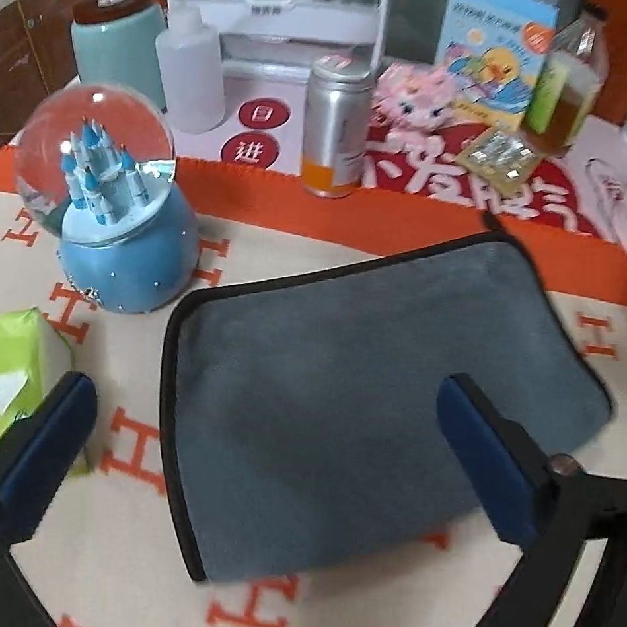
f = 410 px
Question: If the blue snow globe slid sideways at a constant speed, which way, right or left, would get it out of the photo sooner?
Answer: Left.

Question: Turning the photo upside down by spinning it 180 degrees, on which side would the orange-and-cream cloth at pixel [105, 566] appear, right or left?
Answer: Right.

